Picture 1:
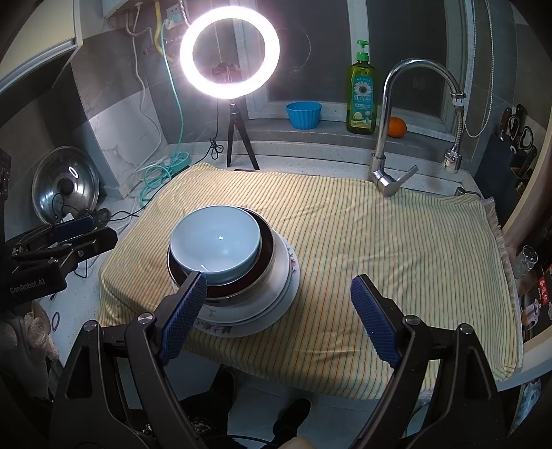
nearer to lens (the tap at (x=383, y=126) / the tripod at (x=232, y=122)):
the tap
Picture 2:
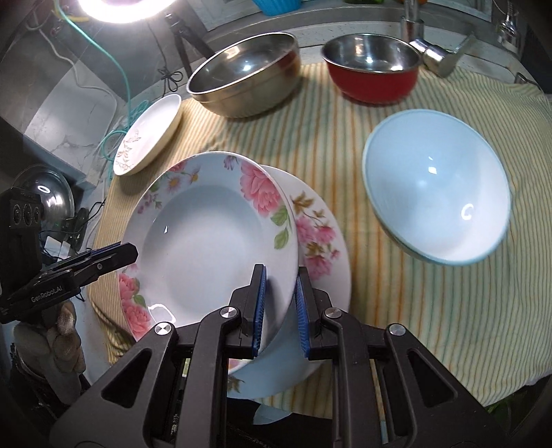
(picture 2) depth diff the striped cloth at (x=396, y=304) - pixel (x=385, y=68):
-0.04 metres
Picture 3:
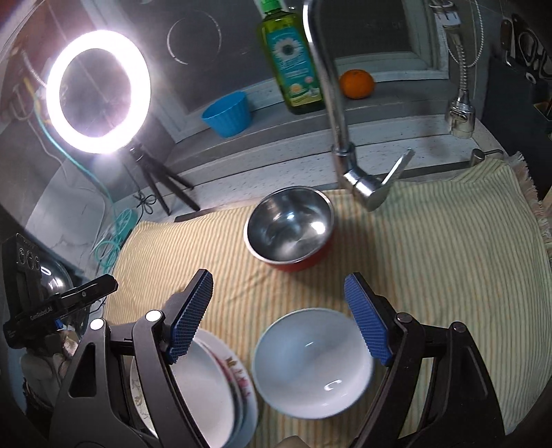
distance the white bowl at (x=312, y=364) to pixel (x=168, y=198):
0.55 metres
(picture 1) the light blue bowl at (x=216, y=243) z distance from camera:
0.25 metres
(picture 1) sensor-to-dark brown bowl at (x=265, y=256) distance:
0.24 metres
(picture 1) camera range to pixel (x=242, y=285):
0.22 metres
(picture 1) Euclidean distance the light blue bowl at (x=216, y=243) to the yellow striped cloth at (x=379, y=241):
0.28 metres
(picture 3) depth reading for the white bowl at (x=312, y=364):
0.18 metres
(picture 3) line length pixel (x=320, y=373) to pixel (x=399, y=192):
0.25 metres
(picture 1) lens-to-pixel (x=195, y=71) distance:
0.43 metres
